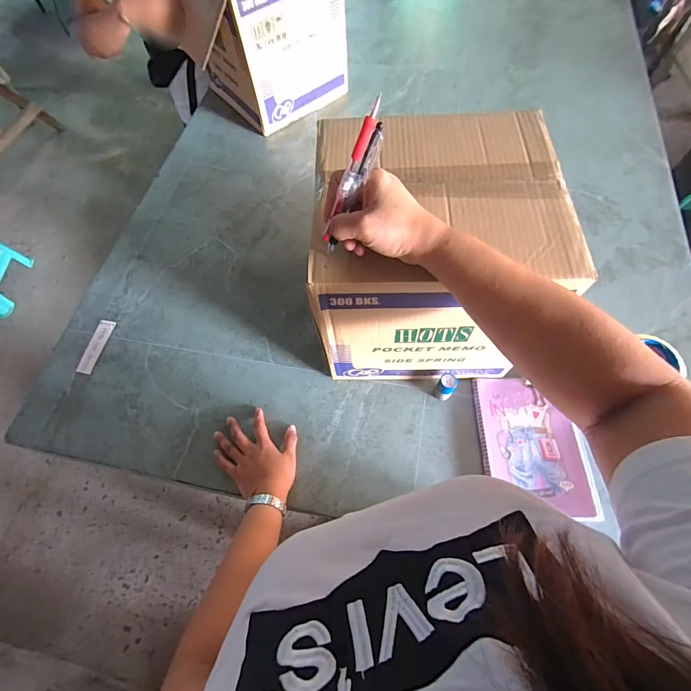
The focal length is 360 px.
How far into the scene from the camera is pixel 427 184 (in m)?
0.429

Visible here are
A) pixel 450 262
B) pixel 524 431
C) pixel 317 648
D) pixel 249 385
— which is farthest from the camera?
pixel 249 385

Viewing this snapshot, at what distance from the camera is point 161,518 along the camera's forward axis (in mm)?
1297

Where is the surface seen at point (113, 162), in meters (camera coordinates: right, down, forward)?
(-1.361, -1.069, 2.081)

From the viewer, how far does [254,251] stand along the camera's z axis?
788 mm

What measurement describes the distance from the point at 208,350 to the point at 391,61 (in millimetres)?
996

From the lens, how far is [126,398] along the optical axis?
0.657 metres

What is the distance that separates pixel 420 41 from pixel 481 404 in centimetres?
114.2

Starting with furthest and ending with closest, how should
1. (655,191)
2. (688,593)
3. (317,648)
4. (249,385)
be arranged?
(655,191) > (249,385) > (317,648) > (688,593)

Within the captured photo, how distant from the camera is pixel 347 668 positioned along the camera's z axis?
0.644ft

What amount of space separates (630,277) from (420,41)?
3.114 feet

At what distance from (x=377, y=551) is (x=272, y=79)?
3.259 feet

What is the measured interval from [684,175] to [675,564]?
6.636 feet

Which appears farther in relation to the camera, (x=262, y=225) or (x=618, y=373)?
(x=262, y=225)

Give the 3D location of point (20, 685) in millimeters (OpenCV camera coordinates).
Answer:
(-1027, 1072, 1122)

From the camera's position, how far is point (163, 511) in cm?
130.4

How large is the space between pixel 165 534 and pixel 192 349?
97.2 centimetres

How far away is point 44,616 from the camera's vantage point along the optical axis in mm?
1193

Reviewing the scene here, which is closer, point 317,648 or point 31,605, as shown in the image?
point 317,648

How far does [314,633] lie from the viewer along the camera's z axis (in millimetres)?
219

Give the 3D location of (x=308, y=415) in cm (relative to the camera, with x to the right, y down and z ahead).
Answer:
(-6.4, 12.2, 62.3)

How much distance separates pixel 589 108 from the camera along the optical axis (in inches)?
34.83

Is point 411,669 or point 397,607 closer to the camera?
point 411,669
